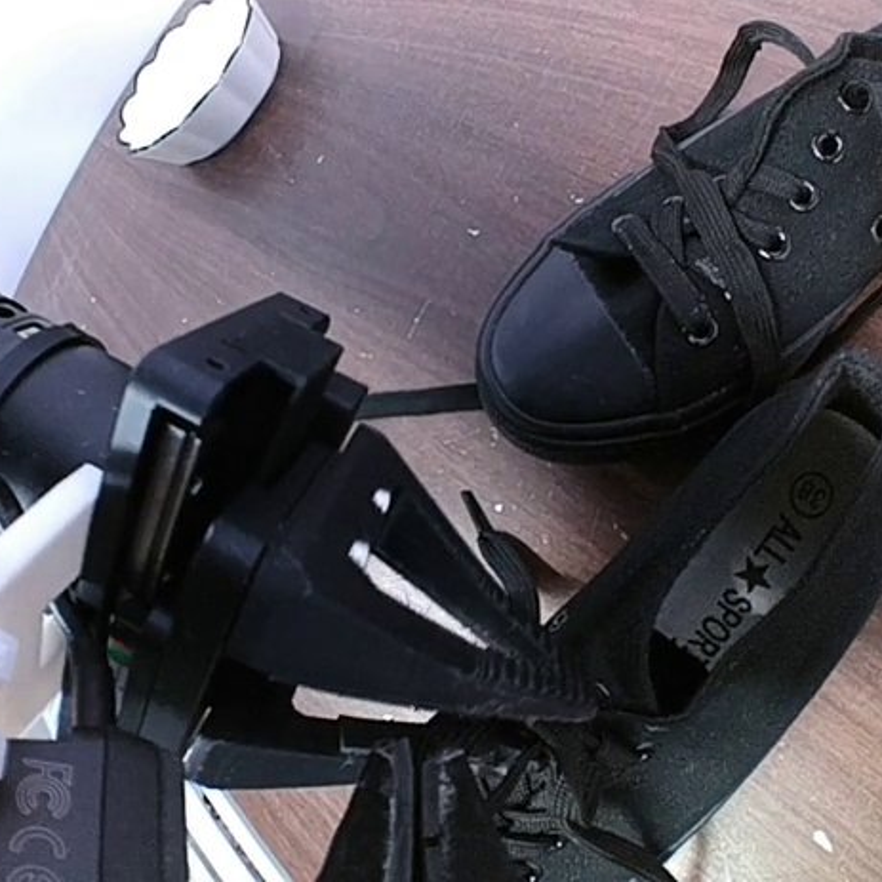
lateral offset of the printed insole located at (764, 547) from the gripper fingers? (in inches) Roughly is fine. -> 4 inches to the right, approximately.
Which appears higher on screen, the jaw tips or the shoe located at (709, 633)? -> In the image, the shoe located at (709, 633) appears higher than the jaw tips.
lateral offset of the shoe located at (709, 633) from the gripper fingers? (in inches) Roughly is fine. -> 3 inches to the right, approximately.
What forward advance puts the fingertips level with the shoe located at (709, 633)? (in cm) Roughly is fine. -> That'd be 6 centimeters.
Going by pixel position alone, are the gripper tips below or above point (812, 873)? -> In the frame, the gripper tips are above point (812, 873).
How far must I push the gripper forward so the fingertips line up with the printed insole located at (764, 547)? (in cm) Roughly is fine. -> 7 centimeters forward.
